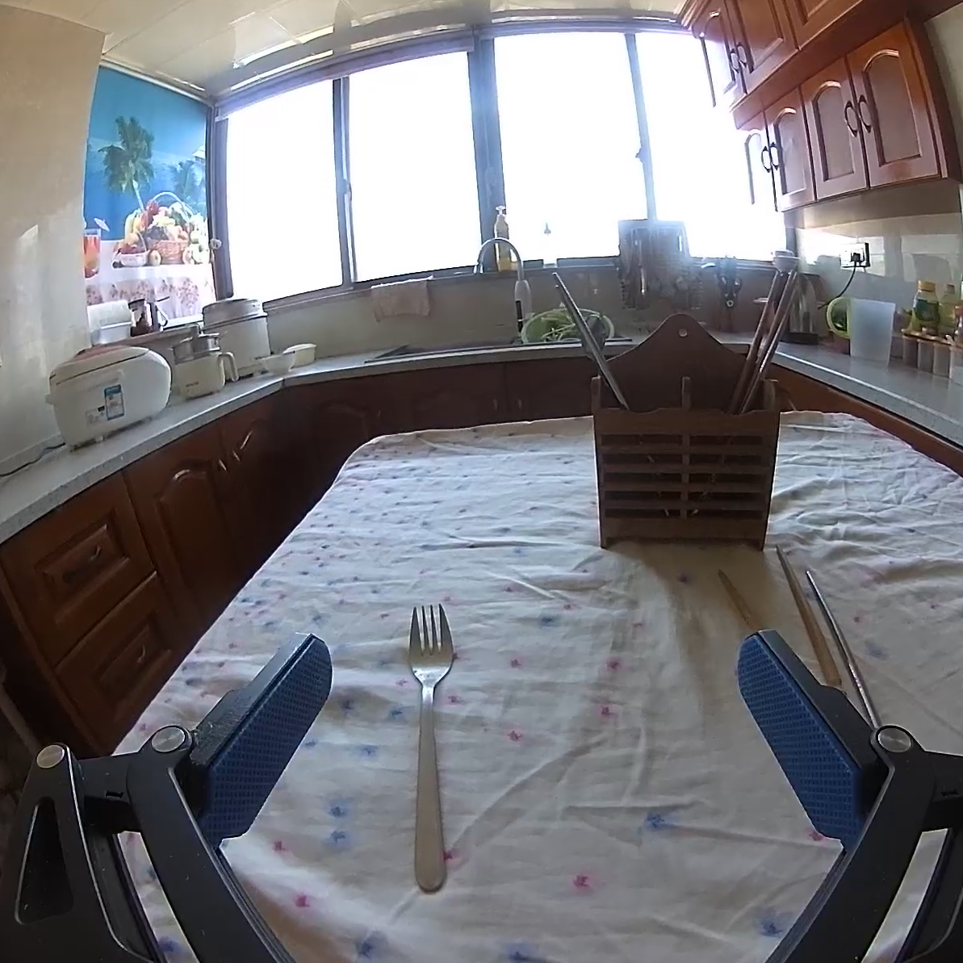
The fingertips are 12.3 centimetres off the table.
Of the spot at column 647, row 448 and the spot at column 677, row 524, the spot at column 677, row 524 is lower.
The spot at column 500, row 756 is 0.0 centimetres above the table.
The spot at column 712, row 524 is 1.8 centimetres above the table.
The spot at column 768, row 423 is 10.5 centimetres above the table.
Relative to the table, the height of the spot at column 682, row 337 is 16.1 centimetres.
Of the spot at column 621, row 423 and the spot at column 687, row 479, the spot at column 687, row 479 is lower.
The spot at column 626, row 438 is 9.0 centimetres above the table.
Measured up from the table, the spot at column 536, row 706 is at 0.0 centimetres.
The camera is 20.6 centimetres above the table.
